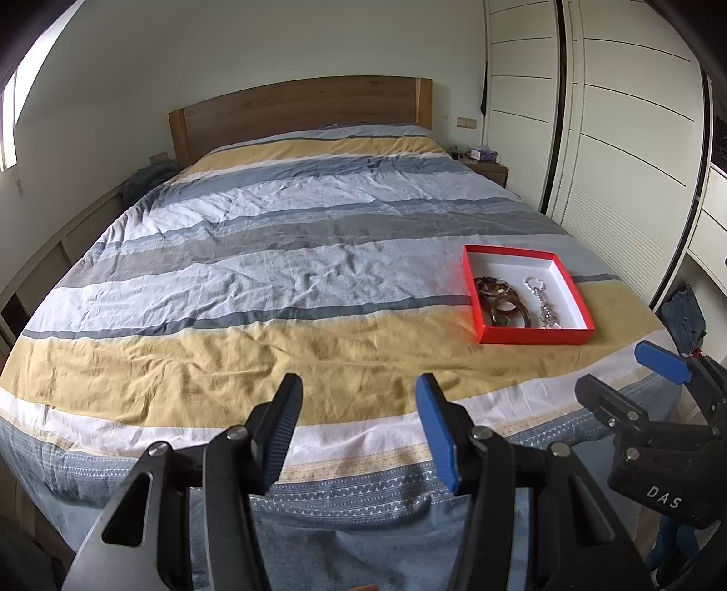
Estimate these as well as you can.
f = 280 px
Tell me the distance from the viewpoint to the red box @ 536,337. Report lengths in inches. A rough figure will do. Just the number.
14
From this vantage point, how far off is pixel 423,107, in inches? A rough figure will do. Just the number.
62
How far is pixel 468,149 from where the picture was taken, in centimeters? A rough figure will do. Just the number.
189
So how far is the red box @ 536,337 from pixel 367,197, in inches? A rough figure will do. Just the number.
25
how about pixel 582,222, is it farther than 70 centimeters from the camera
yes
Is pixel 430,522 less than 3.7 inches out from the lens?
no
